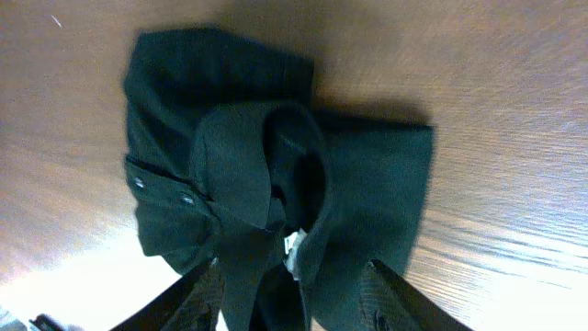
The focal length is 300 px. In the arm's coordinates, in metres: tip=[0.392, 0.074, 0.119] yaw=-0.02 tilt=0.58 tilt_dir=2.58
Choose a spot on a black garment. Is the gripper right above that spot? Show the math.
Black garment: at (252, 169)
Where the gripper would land: (377, 197)
Error right in the image ~ -0.070 m
Error up in the image ~ 0.018 m
Image right, in the arm's axes = (cos(yaw), sin(yaw)) = (cos(-0.02), sin(-0.02)) = (1.000, -0.020)
Image up, in the arm's axes = (-sin(yaw), cos(yaw)) = (0.020, 1.000)
Move = error right * image right + error up * image up = -0.070 * (1.000, -0.020) + 0.018 * (0.020, 1.000) = (-0.070, 0.019) m
New position = tip + move = (0.392, 0.074) + (-0.070, 0.019) = (0.322, 0.093) m
Length of the move = sqrt((-0.070)**2 + 0.019**2) = 0.073 m
Lined up (within 0.02 m)? 0.073 >= 0.02, so no
